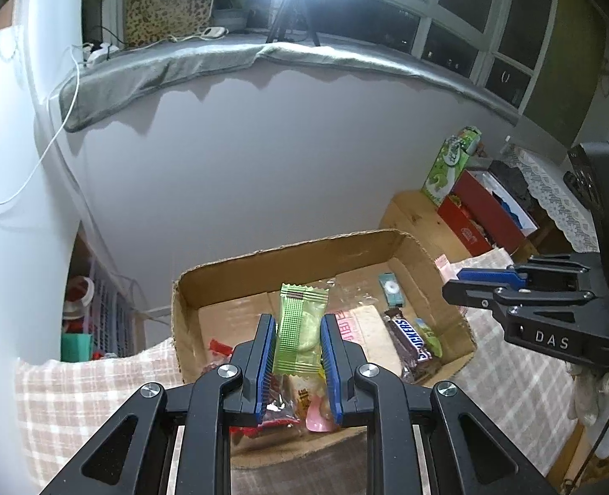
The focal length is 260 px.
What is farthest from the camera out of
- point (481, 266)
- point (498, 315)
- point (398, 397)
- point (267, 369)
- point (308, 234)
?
point (308, 234)

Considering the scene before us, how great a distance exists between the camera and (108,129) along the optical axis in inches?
14.16

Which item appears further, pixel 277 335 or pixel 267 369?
pixel 277 335

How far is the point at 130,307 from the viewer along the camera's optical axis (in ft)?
2.550

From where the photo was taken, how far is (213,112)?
0.445 m

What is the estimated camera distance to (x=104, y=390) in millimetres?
172

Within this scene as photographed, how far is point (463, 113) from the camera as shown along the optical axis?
2.180ft

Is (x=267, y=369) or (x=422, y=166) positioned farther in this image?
(x=422, y=166)

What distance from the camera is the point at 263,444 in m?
0.175

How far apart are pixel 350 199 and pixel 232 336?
66.2cm

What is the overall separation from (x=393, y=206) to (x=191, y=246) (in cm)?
69.1

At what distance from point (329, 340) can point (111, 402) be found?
243mm

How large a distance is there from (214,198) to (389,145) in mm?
508

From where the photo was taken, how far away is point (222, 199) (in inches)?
24.55

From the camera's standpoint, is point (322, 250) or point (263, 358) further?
point (322, 250)

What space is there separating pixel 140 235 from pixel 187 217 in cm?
14.7

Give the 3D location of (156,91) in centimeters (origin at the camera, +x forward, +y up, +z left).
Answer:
(35.8, 29.4, 27.3)

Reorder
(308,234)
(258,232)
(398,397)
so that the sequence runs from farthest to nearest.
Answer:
(308,234) > (258,232) > (398,397)

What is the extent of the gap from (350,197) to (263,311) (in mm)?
623

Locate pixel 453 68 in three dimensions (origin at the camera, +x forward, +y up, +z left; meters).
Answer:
(1.291, 1.295, -1.080)

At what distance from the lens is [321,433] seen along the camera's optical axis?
17.4 centimetres

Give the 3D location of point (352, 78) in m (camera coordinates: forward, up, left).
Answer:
(0.487, 0.382, -0.110)

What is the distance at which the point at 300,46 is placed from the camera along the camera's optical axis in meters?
0.415
